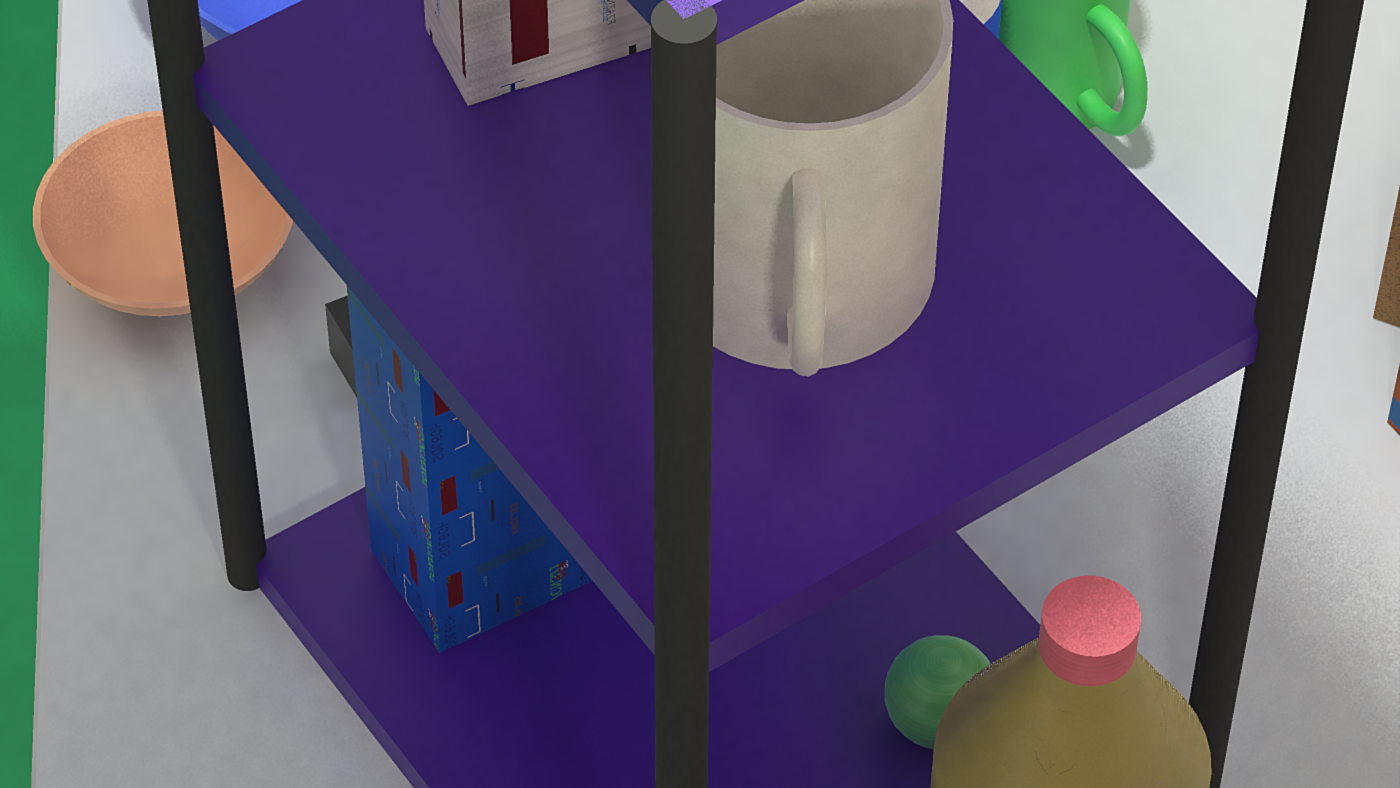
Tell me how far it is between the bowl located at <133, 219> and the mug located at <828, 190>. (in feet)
1.9
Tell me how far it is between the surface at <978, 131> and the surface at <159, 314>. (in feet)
1.4
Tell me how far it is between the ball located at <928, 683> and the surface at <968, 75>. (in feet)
0.8
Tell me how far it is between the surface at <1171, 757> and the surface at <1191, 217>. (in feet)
1.7
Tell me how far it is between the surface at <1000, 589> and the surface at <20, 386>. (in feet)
3.7
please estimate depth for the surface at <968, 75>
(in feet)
4.8
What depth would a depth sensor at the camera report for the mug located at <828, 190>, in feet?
4.3
